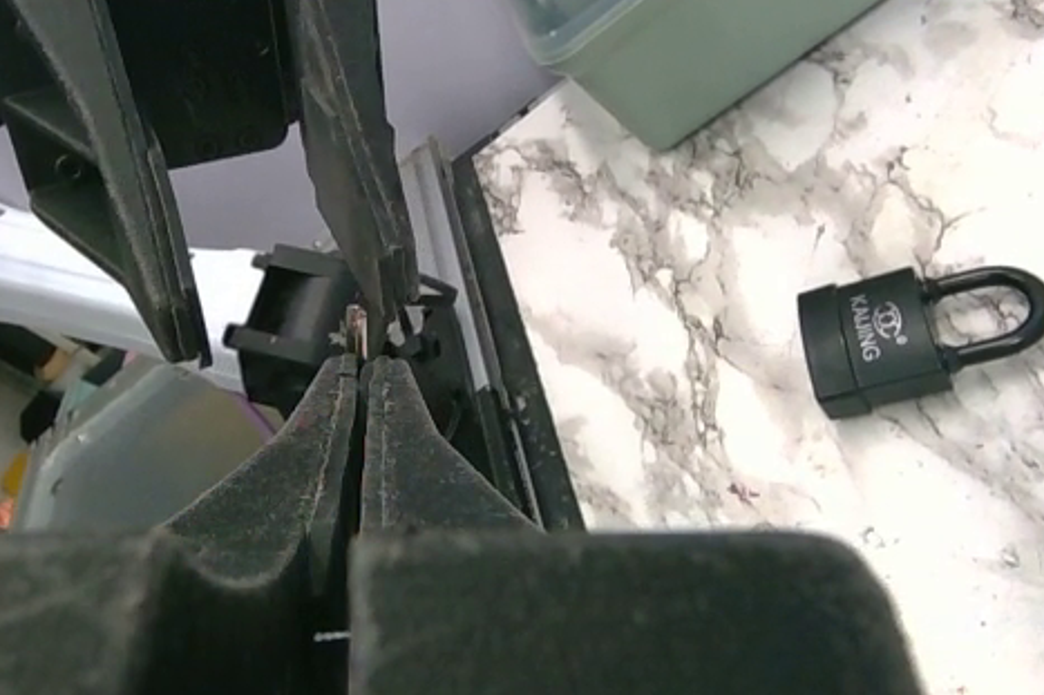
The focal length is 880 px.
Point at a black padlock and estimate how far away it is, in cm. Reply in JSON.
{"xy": [877, 351], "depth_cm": 34.6}
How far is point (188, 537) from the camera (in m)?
0.07
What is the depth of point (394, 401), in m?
0.12
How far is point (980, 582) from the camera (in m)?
0.30
